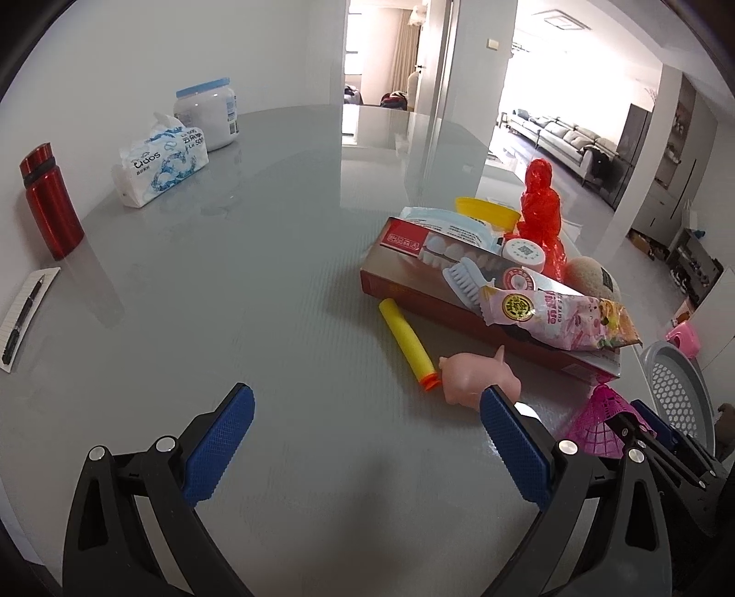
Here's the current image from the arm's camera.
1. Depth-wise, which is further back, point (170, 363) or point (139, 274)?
It's point (139, 274).
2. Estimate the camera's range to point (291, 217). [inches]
It's 11.2 inches away.
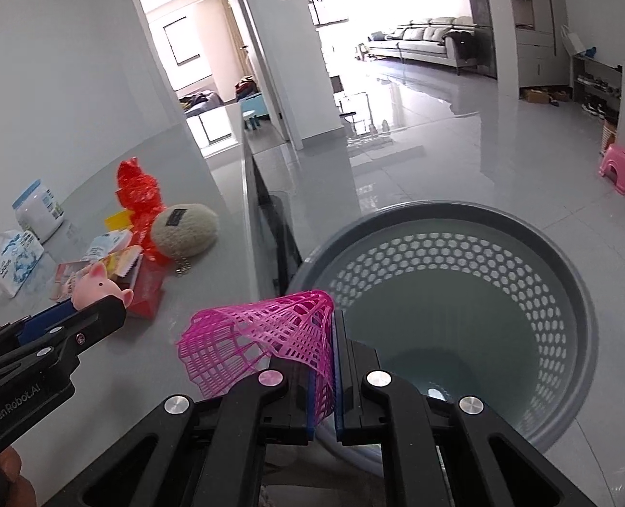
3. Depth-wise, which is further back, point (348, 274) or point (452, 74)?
It's point (452, 74).
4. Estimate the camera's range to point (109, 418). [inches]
It's 6.8 inches away.
